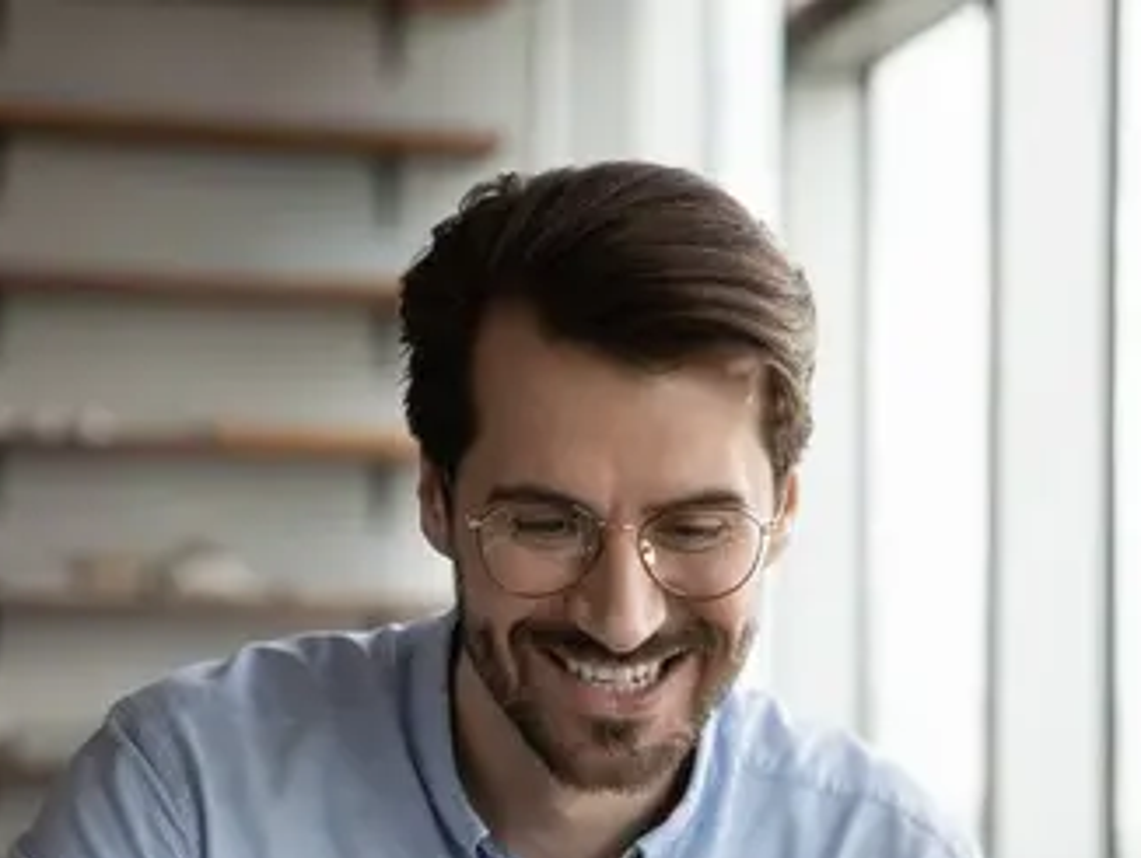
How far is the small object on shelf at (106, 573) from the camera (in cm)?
624.6
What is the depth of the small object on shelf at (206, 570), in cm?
630.7
